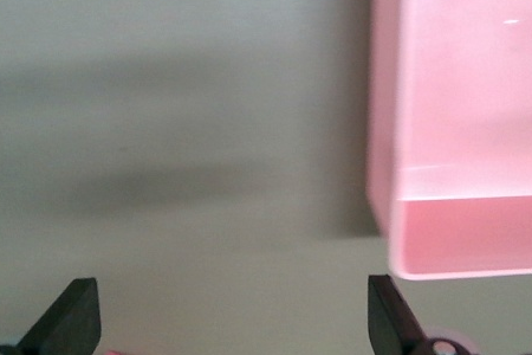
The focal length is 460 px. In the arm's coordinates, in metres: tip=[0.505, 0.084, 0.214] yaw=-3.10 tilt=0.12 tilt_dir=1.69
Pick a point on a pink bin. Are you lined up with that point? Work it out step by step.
Pink bin: pixel (504, 141)
Going straight down, the gripper lands at: (245, 126)
Gap right in the image ≈ 0.219 m
Gap up in the image ≈ -0.018 m
Image right, in the arm's axes = (cos(yaw), sin(yaw)) = (cos(-3.10), sin(-3.10)) = (-0.999, -0.042)
Image up, in the arm's axes = (-sin(yaw), cos(yaw)) = (0.042, -0.999)
Move = gap right × image right + gap up × image up = 0.219 × (-0.999, -0.042) + (-0.018) × (0.042, -0.999) = (-0.220, 0.009) m
Goal = tip + move = (0.505, 0.084) + (-0.220, 0.009) = (0.285, 0.093) m
Distance to move = √((-0.220)² + 0.009²) = 0.220 m
Lined up (within 0.02 m)? 0.220 ≥ 0.02, so no
